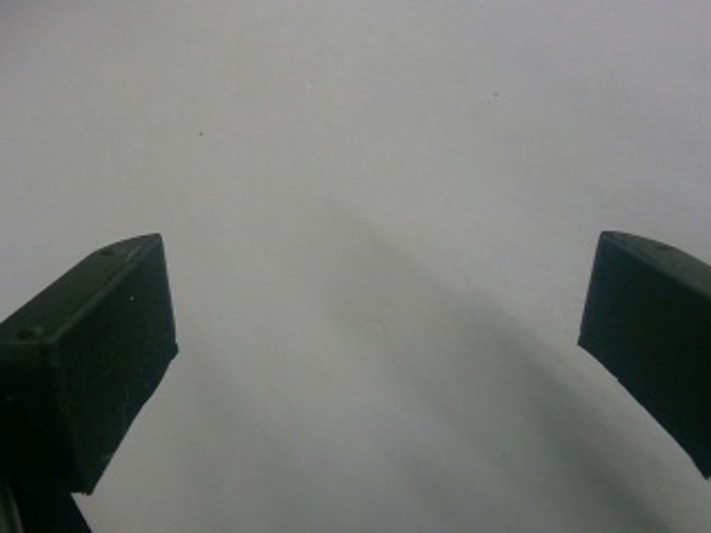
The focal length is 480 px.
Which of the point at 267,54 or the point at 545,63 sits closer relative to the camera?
the point at 545,63

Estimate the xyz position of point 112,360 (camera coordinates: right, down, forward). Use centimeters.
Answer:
(-3.9, 1.5, 7.5)

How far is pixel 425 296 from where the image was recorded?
0.14 meters

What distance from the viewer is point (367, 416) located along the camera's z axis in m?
0.13

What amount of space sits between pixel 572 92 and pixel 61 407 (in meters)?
0.16

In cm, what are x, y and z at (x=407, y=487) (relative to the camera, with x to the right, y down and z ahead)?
(1.3, 5.7, 12.5)

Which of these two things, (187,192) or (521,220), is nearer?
(521,220)

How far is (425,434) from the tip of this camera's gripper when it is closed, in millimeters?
44

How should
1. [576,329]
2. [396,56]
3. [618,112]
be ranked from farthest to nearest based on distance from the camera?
[396,56] → [618,112] → [576,329]

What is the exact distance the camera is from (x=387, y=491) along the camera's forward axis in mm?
126

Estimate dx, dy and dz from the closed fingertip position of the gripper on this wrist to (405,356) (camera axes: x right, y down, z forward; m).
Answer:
(0.008, 0.019, 0.026)

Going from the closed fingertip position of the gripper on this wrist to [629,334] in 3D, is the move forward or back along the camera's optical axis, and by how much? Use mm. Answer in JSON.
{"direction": "back", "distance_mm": 26}

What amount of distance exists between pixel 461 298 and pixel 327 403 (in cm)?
4.9

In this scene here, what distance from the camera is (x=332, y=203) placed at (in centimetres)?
16.4

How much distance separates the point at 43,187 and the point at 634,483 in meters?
0.23

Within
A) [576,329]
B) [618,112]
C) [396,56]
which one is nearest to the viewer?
[576,329]

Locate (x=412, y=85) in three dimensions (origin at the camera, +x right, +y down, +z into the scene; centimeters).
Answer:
(2.0, -6.5, 17.4)

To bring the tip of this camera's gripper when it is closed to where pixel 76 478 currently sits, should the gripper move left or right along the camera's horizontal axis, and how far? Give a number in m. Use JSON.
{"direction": "left", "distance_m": 0.046}

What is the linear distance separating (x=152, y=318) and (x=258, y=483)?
0.07 meters

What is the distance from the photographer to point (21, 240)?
0.19 metres

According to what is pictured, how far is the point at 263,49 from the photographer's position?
0.20m

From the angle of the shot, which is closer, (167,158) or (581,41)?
(581,41)

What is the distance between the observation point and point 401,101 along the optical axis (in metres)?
0.17

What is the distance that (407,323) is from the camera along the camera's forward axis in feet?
0.47

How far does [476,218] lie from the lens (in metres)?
0.15

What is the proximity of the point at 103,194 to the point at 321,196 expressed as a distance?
0.308ft

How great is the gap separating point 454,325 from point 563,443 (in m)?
0.04
